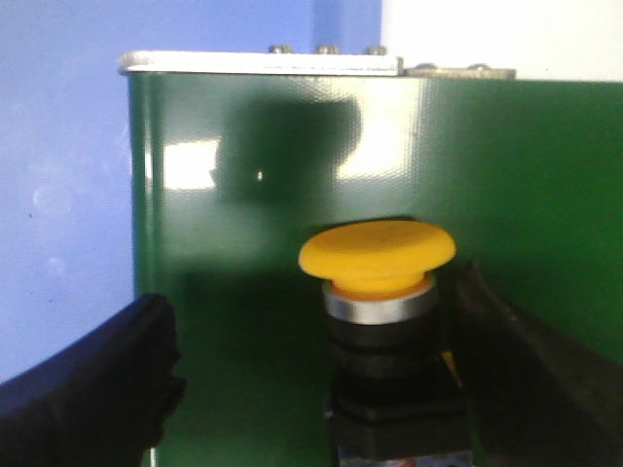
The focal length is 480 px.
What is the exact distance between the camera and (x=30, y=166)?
0.199 meters

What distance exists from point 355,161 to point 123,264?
12.1 centimetres

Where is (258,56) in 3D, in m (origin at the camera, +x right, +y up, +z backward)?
(-0.015, 0.043, -0.132)

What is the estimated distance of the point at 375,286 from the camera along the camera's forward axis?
11.8 centimetres

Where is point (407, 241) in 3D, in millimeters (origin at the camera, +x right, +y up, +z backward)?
(24, -8, -121)

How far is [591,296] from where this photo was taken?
0.141 m

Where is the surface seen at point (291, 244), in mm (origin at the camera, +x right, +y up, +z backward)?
(-6, -9, -138)

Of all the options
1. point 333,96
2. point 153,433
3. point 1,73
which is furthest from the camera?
point 1,73

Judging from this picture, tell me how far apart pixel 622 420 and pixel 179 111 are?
0.388 feet

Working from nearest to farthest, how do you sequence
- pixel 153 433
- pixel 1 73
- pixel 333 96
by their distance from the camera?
pixel 153 433, pixel 333 96, pixel 1 73

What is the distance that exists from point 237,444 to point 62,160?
0.133 meters

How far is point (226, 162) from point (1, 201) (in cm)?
12.4

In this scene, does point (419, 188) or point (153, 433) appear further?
point (419, 188)

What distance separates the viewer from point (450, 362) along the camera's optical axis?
12.6cm

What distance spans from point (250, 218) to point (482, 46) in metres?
0.130

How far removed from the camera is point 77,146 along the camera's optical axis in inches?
7.81

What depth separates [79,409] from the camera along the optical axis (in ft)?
0.242

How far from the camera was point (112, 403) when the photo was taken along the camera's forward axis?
0.083 metres

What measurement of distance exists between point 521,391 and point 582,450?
0.054ft

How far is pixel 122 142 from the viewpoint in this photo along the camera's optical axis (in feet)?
0.651

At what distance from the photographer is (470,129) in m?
0.135

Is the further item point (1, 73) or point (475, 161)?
point (1, 73)
